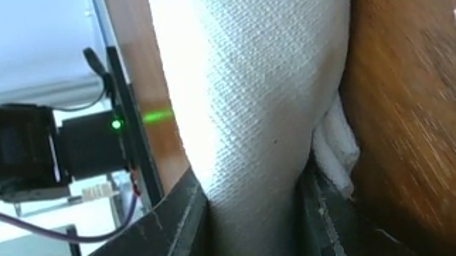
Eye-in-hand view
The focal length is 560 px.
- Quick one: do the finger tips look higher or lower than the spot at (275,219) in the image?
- higher
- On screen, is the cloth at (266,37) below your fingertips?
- no
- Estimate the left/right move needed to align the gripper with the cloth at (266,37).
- right: 2 mm
